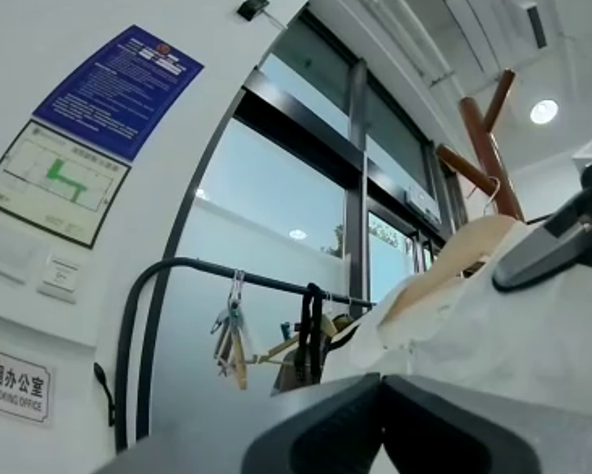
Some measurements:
the spot at pixel (194, 206) z-depth ... 100.5 centimeters
the spot at pixel (393, 62) vs the spot at pixel (322, 319) nearer ... The spot at pixel (322, 319)
proximity winner the spot at pixel (380, 78) vs the spot at pixel (183, 173) ... The spot at pixel (183, 173)
the spot at pixel (308, 240) depth (from camera) ... 132.1 centimeters
depth to the spot at pixel (256, 60) ... 96.0 centimeters
real distance the spot at pixel (308, 240) to the spot at pixel (183, 173) ... 78.3 centimeters
